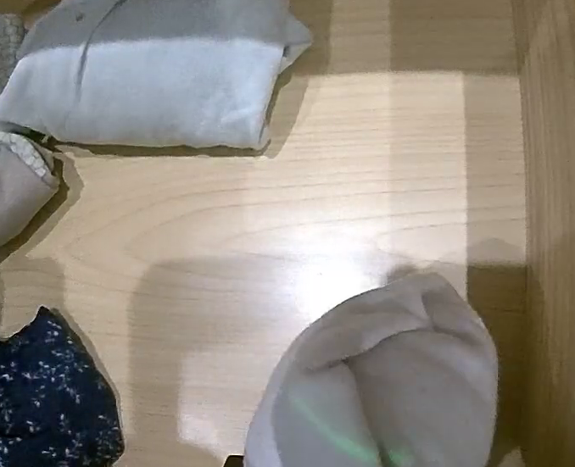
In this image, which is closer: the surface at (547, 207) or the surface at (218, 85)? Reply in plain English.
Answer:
Looks like the surface at (547, 207).
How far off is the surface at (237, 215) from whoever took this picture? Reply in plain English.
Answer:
About 160 millimeters from the camera.
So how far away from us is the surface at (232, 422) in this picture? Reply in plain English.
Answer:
153 millimeters.
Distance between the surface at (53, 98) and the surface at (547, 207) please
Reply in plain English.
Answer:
Roughly 146 millimeters.
